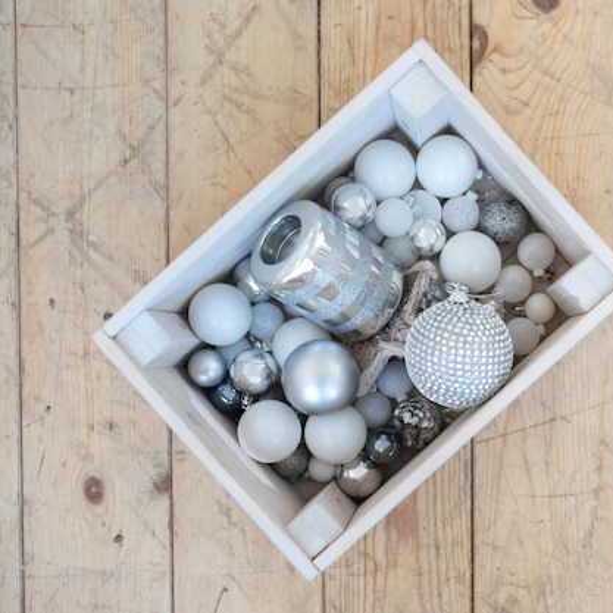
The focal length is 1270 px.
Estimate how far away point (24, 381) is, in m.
1.327
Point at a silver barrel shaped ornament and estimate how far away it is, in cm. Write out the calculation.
Pixel: (327, 271)
Endpoints: (263, 228), (391, 315)
Apparent span = sqrt((391 - 263)**2 + (315 - 228)**2) = 155 px
Actual span ~ 13.6 cm
Distance = focal length * actual span / apparent span = 1270 * 13.6 / 155 = 111.4 cm
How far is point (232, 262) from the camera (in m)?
1.189
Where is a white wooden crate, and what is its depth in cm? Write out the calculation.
Pixel: (235, 235)
Endpoints: (191, 452), (513, 143)
Apparent span = sqrt((513 - 191)**2 + (452 - 143)**2) = 446 px
Actual span ~ 39.1 cm
Distance = focal length * actual span / apparent span = 1270 * 39.1 / 446 = 111.3 cm
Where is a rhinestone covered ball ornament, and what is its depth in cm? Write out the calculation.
Pixel: (459, 352)
Endpoints: (454, 409), (462, 285)
Apparent span = sqrt((462 - 454)**2 + (409 - 285)**2) = 124 px
Actual span ~ 10.8 cm
Distance = focal length * actual span / apparent span = 1270 * 10.8 / 124 = 110.6 cm
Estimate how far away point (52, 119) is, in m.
1.324
